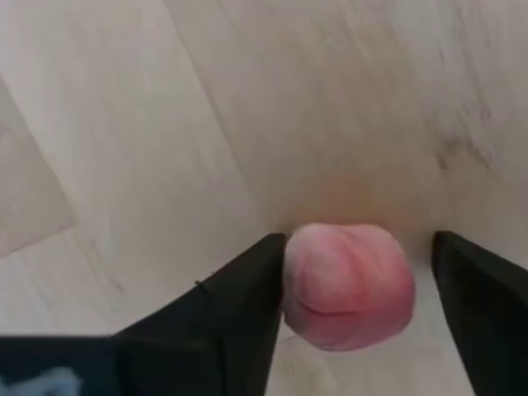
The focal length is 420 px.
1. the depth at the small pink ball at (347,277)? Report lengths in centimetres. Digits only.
8.0
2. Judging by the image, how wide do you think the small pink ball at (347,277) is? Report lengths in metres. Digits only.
0.026
